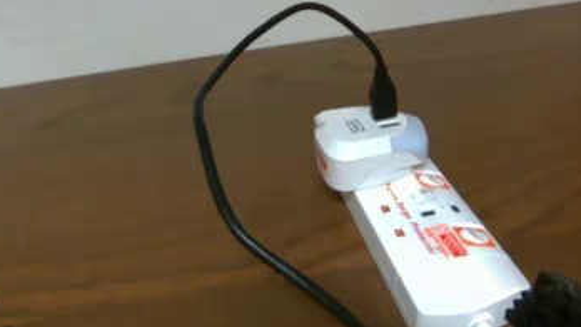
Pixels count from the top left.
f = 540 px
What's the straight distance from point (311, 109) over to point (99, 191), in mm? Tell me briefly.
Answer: ~198 mm
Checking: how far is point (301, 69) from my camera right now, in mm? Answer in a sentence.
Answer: That's 562 mm.
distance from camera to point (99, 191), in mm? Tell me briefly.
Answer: Estimated at 406 mm.
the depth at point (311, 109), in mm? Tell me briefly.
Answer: Maybe 490 mm.
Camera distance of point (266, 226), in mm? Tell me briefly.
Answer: 364 mm.
